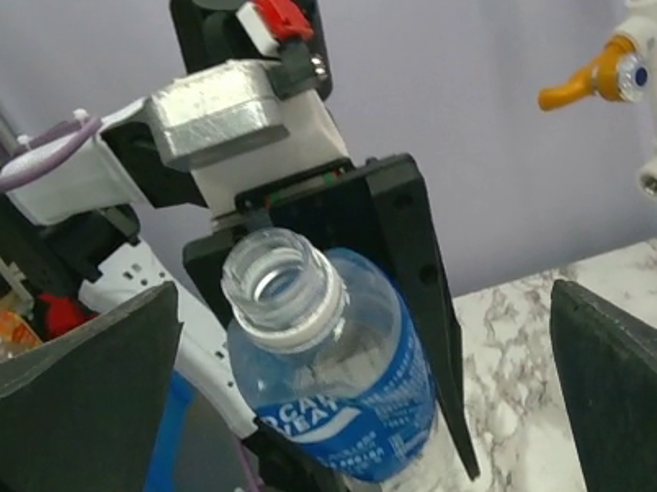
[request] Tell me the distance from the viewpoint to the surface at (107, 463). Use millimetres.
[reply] 116 mm
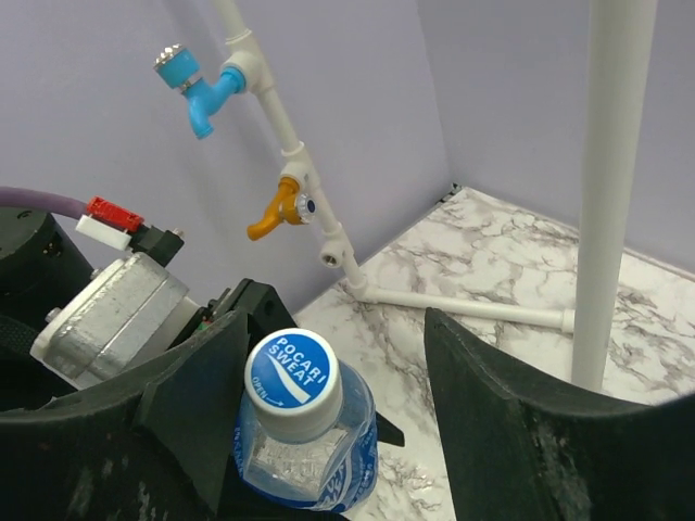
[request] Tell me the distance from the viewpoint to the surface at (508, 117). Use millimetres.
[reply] 730 mm
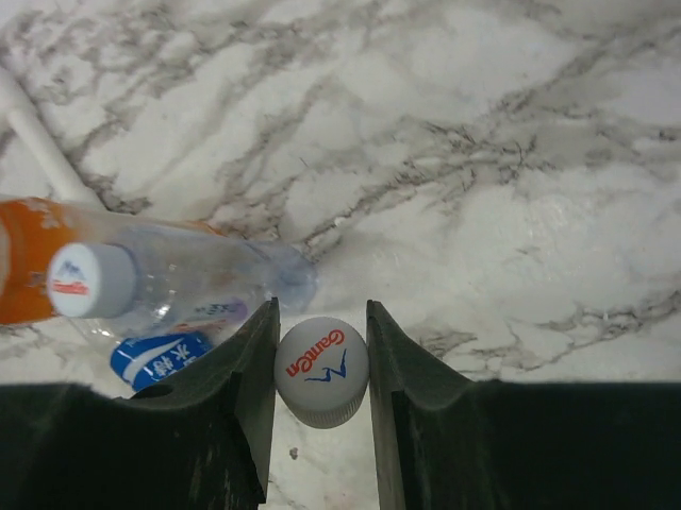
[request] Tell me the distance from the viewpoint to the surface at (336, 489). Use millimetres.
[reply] 316 mm
